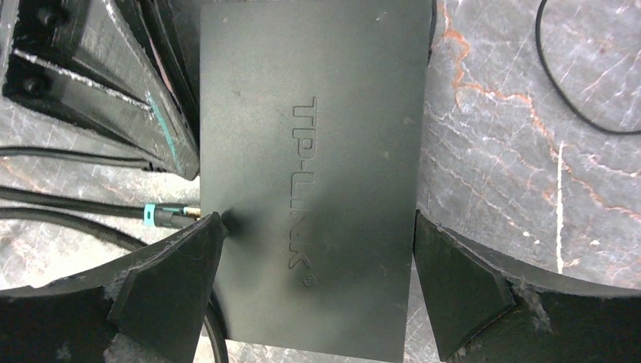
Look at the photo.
left or right the teal-collared plug:
left
fingertip plane to the teal-collared plug (cm):
0.9
